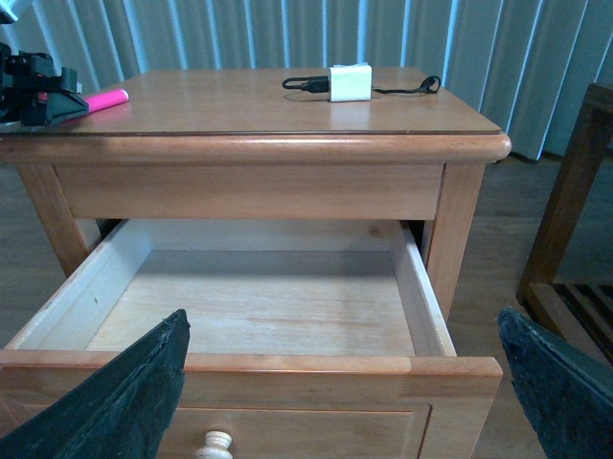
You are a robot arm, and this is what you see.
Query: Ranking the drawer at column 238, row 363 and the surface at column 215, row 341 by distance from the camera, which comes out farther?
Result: surface at column 215, row 341
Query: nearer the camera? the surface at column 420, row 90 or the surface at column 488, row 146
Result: surface at column 488, row 146
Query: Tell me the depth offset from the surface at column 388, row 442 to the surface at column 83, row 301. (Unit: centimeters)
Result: 11.7
